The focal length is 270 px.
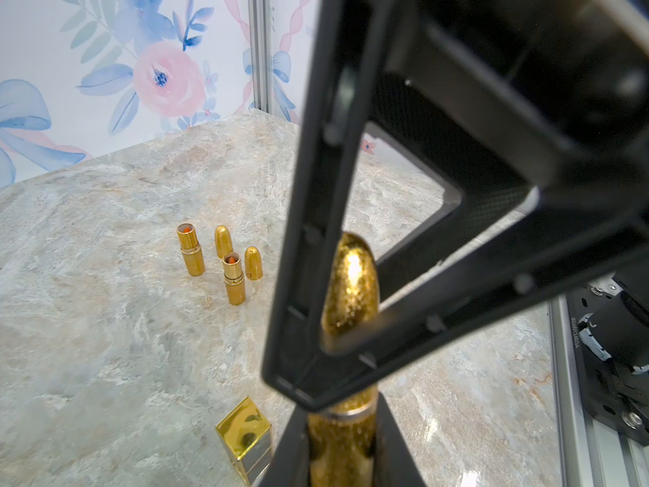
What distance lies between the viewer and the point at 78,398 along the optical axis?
231mm

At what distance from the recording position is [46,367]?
0.807 feet

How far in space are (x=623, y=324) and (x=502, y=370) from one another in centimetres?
13.3

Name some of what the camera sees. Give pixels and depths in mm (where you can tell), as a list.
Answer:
- square gold box (244,434): 156 mm
- glittery gold lipstick (350,287)

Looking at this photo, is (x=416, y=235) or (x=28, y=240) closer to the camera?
(x=416, y=235)

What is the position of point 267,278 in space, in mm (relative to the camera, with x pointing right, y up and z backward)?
(-68, -40, -336)

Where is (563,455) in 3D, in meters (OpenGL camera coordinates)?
(0.214, -0.177, -0.225)

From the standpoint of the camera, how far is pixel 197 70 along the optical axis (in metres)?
0.59

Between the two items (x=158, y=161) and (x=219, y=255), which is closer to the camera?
(x=219, y=255)

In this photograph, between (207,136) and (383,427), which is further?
(207,136)

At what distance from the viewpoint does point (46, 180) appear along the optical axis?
1.387ft

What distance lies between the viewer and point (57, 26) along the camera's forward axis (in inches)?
15.92

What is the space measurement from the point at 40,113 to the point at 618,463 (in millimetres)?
786

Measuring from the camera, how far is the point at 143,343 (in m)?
0.27

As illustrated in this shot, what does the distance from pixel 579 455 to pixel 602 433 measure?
0.138 ft

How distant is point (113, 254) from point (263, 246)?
0.561 feet

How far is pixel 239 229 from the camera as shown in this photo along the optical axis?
0.39 meters

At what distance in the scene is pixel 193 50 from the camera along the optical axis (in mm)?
564
